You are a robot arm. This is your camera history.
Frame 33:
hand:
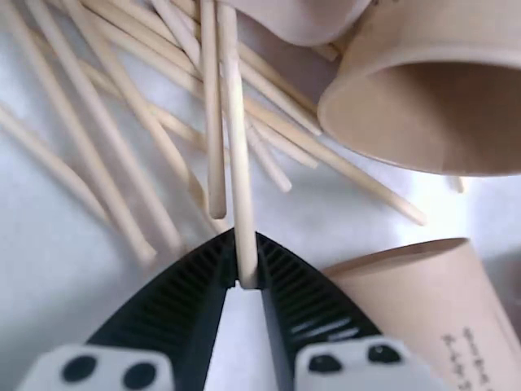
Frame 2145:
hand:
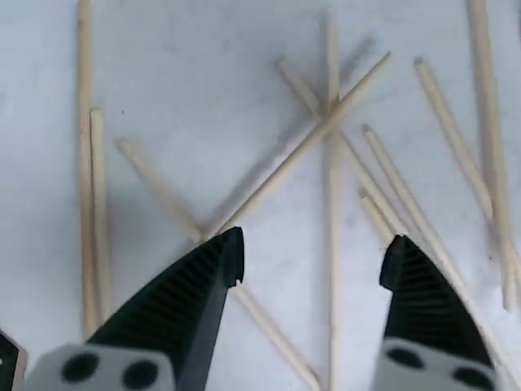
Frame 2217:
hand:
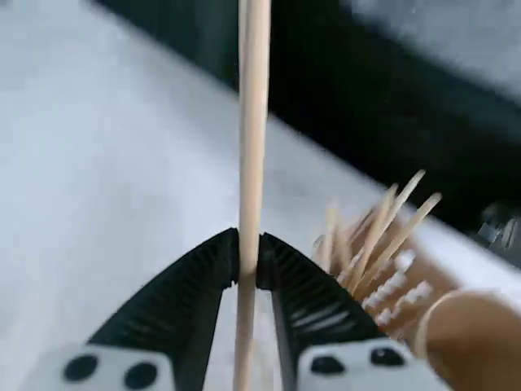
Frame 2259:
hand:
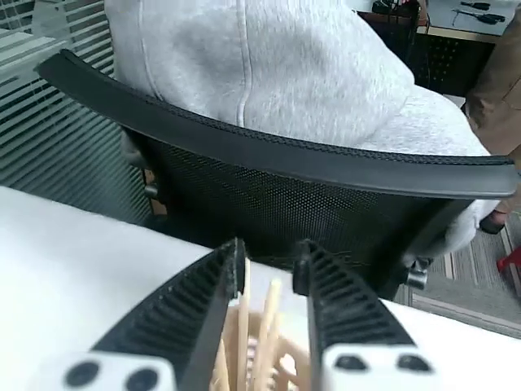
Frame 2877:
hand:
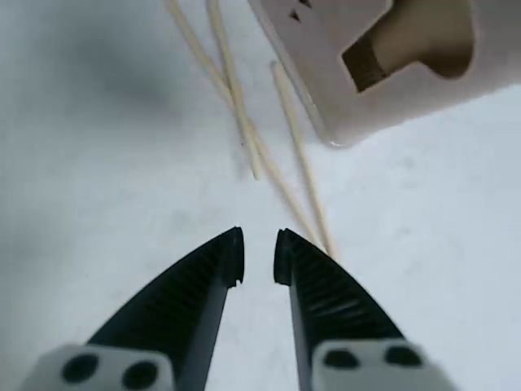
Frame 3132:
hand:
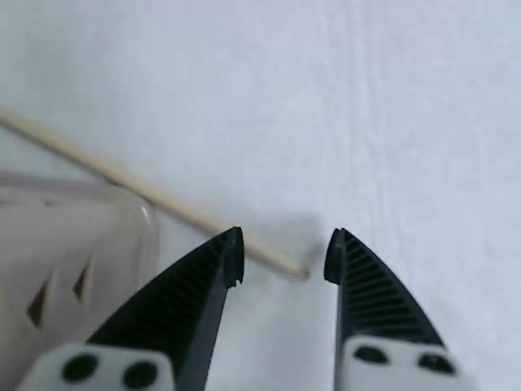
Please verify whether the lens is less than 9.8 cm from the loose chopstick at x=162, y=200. No.
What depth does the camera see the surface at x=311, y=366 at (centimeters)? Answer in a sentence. I'd say 15.9 cm.
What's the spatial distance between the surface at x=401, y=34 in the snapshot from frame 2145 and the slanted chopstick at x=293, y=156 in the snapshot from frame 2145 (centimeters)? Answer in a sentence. I'd say 8.0 cm.
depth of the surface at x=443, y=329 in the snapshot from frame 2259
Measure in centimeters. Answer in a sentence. Its depth is about 37.7 cm.
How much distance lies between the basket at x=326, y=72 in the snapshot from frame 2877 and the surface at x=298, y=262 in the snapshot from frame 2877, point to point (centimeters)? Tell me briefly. roughly 14.4 cm
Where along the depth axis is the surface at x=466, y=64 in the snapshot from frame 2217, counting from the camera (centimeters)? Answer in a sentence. I'd say 37.1 cm.
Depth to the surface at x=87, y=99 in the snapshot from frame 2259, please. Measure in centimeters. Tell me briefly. Close to 35.8 cm.
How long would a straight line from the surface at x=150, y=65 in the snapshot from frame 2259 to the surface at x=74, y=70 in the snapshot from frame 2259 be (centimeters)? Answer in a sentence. They're about 8.2 cm apart.
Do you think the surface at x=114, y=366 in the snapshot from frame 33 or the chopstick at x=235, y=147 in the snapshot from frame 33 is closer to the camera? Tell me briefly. the surface at x=114, y=366 in the snapshot from frame 33
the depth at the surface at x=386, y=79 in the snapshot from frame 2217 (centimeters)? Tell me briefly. 43.6 cm, roughly.
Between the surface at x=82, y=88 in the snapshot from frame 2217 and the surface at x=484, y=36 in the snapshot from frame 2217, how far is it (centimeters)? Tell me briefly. roughly 46.8 cm
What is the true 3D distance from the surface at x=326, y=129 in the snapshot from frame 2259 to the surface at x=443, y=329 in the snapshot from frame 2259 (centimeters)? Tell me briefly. Close to 23.7 cm.
